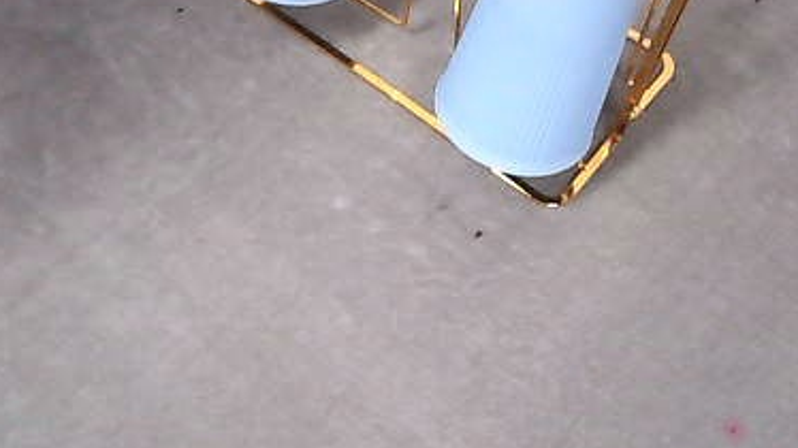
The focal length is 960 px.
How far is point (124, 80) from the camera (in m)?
0.521
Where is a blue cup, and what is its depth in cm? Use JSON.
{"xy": [521, 90], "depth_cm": 41.7}
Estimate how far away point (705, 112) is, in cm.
53.8
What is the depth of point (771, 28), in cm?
56.3
